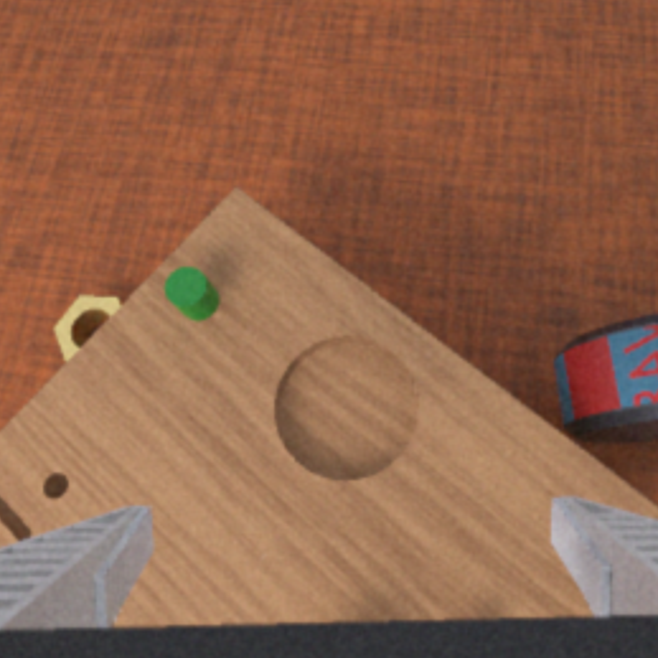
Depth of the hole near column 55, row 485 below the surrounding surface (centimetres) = 0.8
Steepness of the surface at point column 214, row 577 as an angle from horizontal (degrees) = 0
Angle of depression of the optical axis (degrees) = 72
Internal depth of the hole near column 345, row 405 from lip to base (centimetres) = 0.9
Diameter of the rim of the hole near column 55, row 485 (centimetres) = 0.9
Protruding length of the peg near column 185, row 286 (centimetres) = 1.7
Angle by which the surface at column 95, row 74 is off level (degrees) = 0
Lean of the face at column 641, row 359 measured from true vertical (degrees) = 57
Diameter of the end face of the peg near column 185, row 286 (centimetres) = 1.5
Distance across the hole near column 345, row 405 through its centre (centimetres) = 5.0
